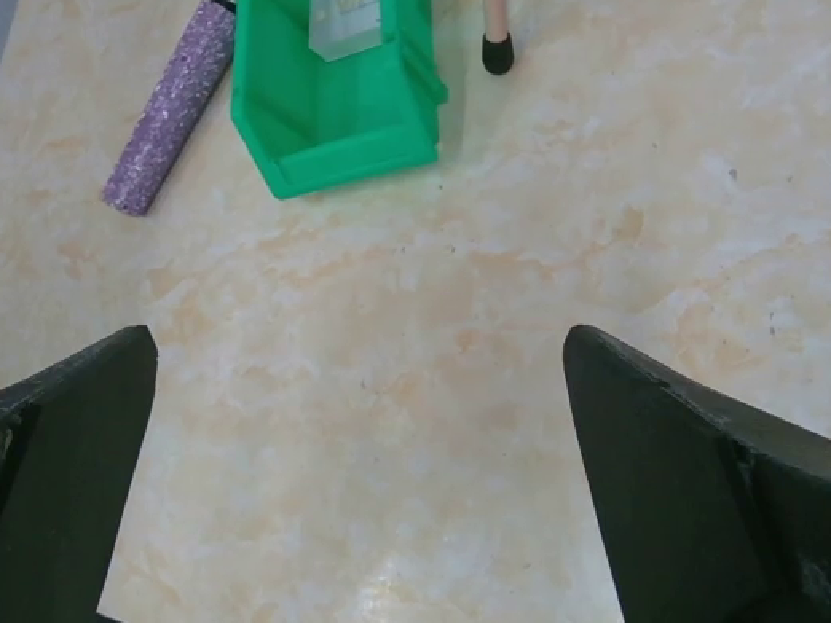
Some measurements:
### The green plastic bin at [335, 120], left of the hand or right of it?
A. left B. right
A.

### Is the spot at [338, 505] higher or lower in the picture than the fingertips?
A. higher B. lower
B.

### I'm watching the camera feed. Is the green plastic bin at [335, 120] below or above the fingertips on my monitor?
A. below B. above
B.

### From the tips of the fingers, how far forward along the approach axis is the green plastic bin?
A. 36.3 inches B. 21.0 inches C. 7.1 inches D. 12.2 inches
D.

